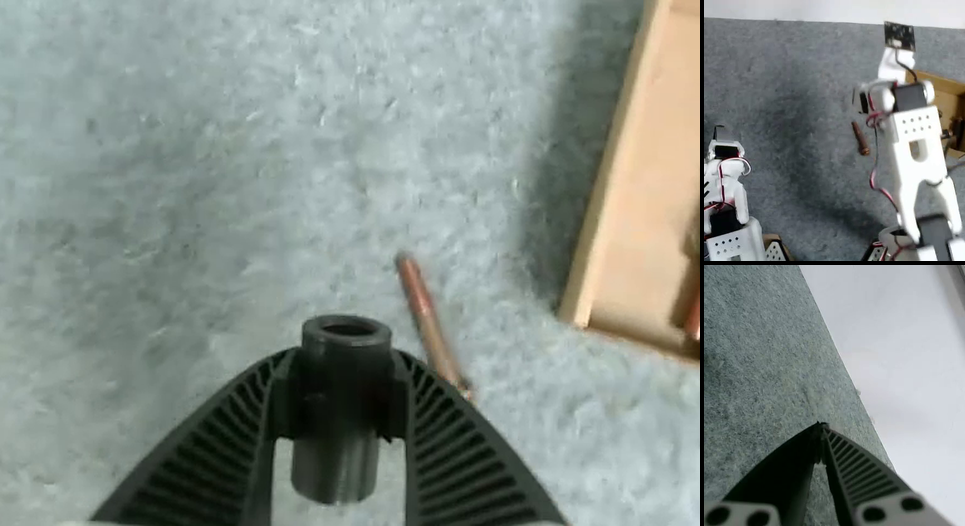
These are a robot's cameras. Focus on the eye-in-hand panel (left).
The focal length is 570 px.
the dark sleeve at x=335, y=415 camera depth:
11.7 centimeters
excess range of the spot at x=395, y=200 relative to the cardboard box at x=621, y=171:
5.7 centimeters
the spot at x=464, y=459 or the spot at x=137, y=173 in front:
the spot at x=464, y=459
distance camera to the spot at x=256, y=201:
29.1 centimeters
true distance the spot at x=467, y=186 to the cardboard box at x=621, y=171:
7.1 centimeters
